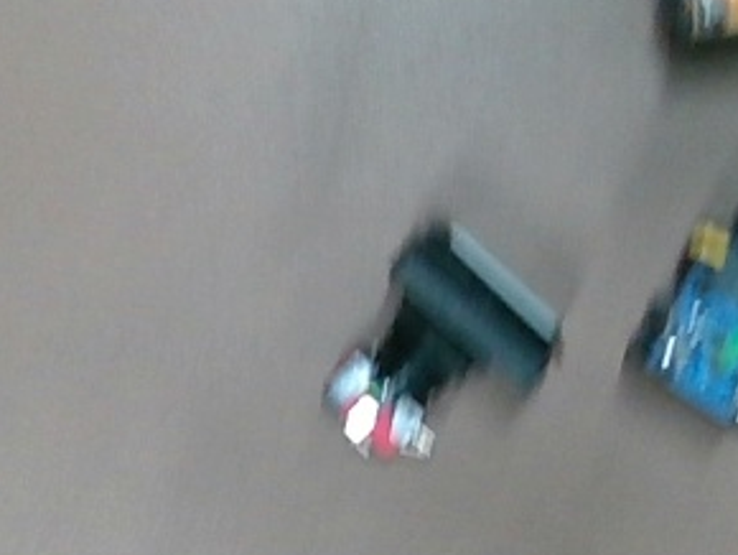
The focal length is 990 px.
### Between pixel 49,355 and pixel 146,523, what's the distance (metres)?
0.062

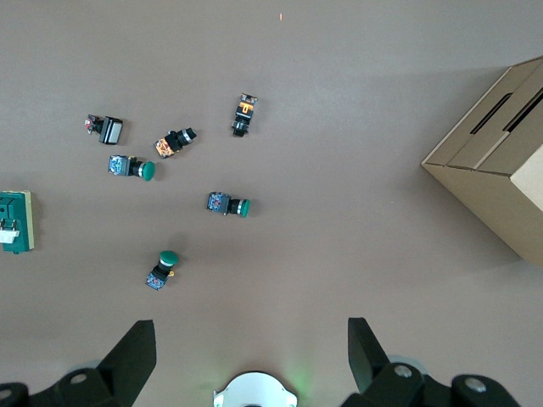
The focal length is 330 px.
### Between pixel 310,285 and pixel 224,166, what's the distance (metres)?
0.305

